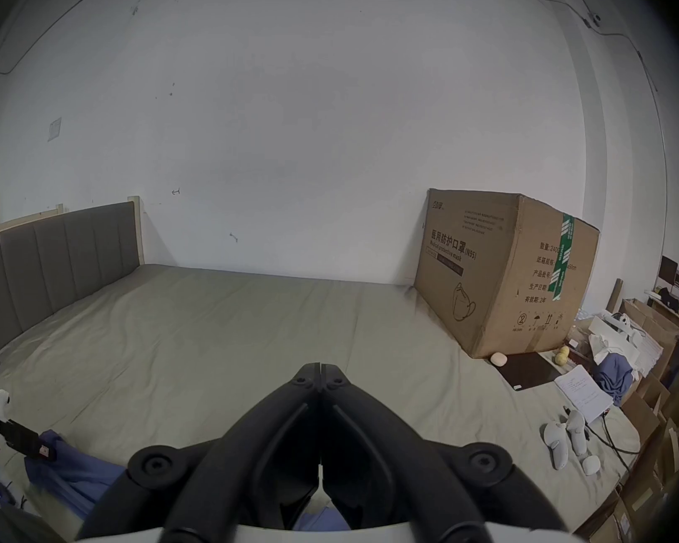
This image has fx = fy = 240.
Which one is closer up, point (424, 377) or point (381, 278)?
=> Point (424, 377)
Please compute the straight-line distance between point (424, 377) and point (157, 166). (in inches) A rough figure will do.
=> 58 inches
depth of point (296, 286)
(in inches) A rough figure will do.
=> 40 inches
